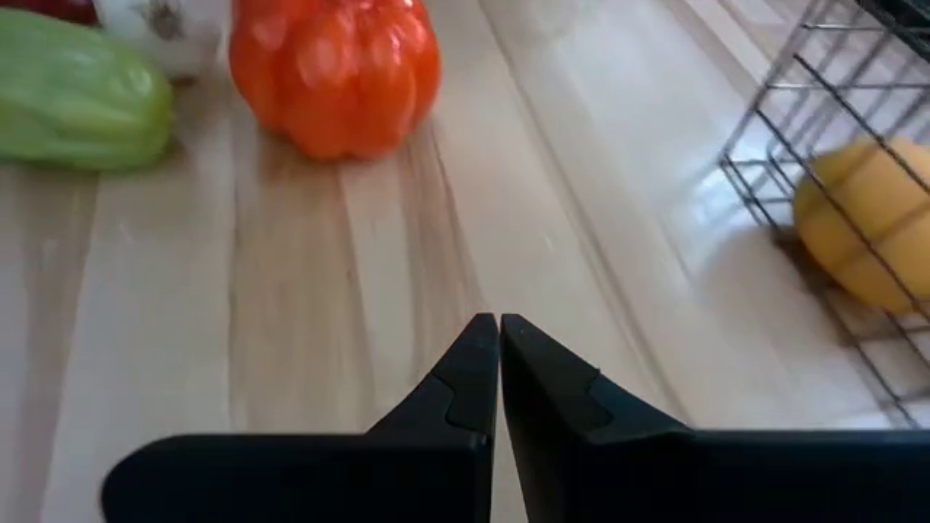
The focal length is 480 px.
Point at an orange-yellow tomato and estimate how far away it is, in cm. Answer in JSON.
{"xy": [334, 58], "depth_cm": 16.2}
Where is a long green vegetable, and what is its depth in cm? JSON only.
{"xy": [85, 95], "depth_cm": 14.7}
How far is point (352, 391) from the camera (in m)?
0.148
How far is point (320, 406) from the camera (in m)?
0.144
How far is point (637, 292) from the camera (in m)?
0.189
